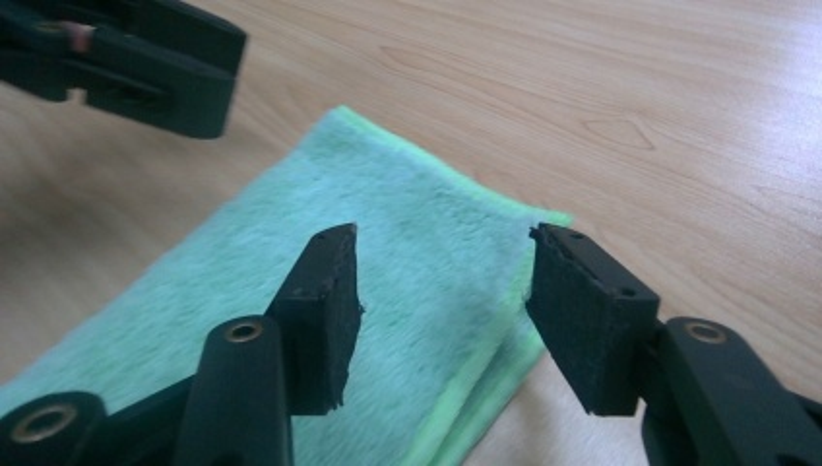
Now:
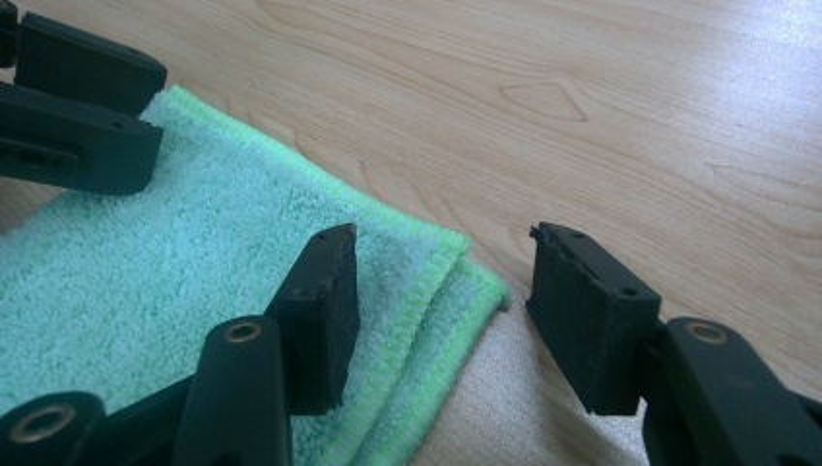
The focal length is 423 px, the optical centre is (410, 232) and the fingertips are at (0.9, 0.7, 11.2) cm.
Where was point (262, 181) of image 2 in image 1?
[411, 175]
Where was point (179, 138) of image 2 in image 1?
[342, 143]
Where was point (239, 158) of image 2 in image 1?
[391, 158]
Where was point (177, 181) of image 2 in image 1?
[340, 175]
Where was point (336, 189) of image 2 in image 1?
[466, 183]
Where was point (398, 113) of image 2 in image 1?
[501, 137]
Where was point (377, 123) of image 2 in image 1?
[485, 143]
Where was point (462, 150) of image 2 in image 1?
[554, 166]
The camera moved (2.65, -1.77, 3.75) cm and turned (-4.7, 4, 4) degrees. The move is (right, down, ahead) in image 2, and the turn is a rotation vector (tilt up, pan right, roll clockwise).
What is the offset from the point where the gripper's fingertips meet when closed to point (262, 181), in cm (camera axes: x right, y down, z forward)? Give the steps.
Match in image 1: (411, 175)
Lens distortion: small
Corrected for the turn = (411, 175) rotated by (4.7, -4, -4) degrees = (376, 140)
Disparity in x = 376 - 262 = 114 px
Pixels from centre = 376 - 410 = -34 px
Depth = (focal length * move right - pixels from centre * move ahead) / disparity = (423 * 2.65 - (-34) * 3.75) / 114 = (1120.95 - (-127.5)) / 114 = 1248.45 / 114 = 11.0 cm
Right of the camera = (x - centre x) * depth / focal length = (262 - 410) * 11.0 / 423 = -3.8 cm
Down from the camera = (y - centre y) * depth / focal length = (181 - 232) * 11.0 / 423 = -1.3 cm
From the fingertips = (right, down, depth) - fingertips = (-3.8, -1.3, 11.0) - (0.9, 0.7, 11.2) = (-4.7, -2.0, -0.2) cm
Between the fingers? no
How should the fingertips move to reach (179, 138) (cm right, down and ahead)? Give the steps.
Match in image 1: (342, 143)
Lens distortion: small
Corrected for the turn = (342, 143) rotated by (4.7, -4, -4) degrees = (302, 111)
Disparity in x = 302 - 179 = 123 px
Pixels from centre = 302 - 410 = -108 px
Depth = (focal length * move right - pixels from centre * move ahead) / disparity = (423 * 2.65 - (-108) * 3.75) / 123 = (1120.95 - (-405)) / 123 = 1525.95 / 123 = 12.4 cm
Right of the camera = (x - centre x) * depth / focal length = (179 - 410) * 12.4 / 423 = -6.8 cm
Down from the camera = (y - centre y) * depth / focal length = (138 - 232) * 12.4 / 423 = -2.8 cm
From the fingertips = (right, down, depth) - fingertips = (-6.8, -2.8, 12.4) - (0.9, 0.7, 11.2) = (-7.7, -3.5, 1.2) cm
Between the fingers? no
